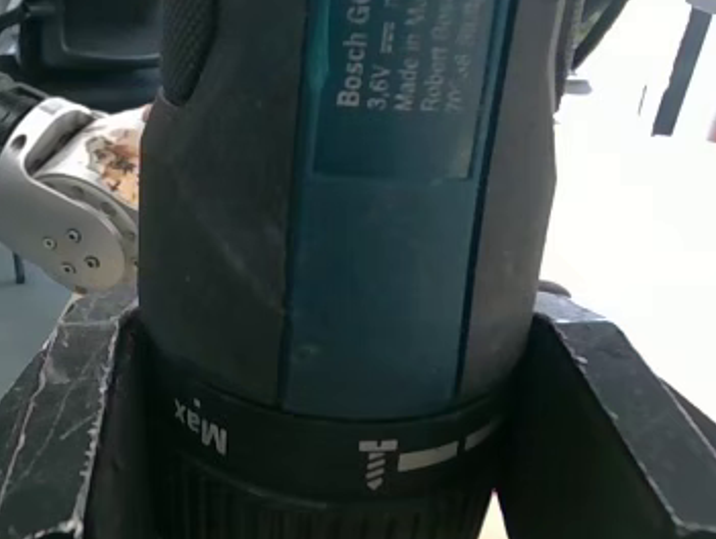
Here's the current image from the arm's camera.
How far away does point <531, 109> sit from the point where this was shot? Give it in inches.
About 2.6 in
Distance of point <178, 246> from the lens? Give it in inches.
About 2.7 in
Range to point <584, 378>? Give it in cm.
About 7.1 cm
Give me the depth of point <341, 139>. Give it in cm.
About 6.1 cm
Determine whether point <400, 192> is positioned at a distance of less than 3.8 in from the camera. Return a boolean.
True
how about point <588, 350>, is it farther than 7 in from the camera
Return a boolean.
False
